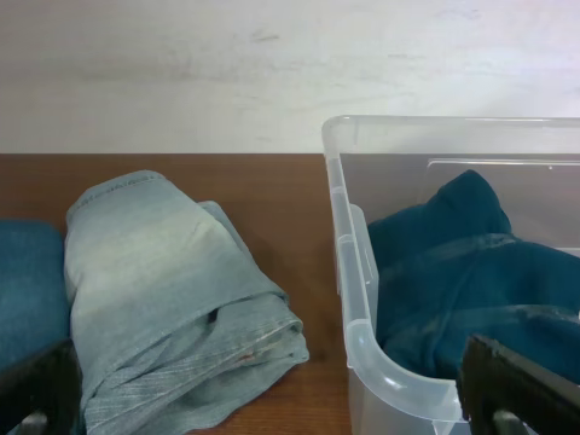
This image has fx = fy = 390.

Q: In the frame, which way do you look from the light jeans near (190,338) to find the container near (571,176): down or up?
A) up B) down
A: A
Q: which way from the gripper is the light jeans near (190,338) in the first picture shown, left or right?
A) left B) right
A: A
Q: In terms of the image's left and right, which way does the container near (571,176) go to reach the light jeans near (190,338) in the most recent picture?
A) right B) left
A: B
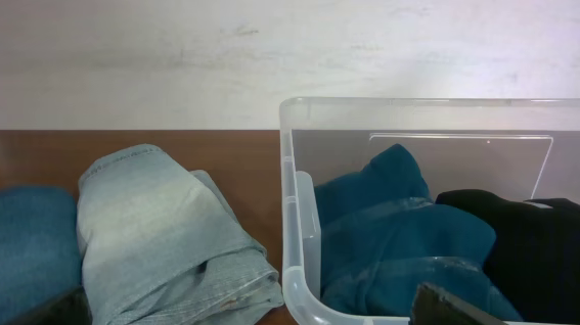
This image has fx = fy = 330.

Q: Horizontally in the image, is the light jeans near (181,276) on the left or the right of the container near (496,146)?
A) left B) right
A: A
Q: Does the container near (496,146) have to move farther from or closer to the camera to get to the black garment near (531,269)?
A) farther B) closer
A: B
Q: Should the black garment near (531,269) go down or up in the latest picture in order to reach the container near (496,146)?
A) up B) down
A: A
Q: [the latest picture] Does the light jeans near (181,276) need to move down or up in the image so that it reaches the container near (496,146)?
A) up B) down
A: A
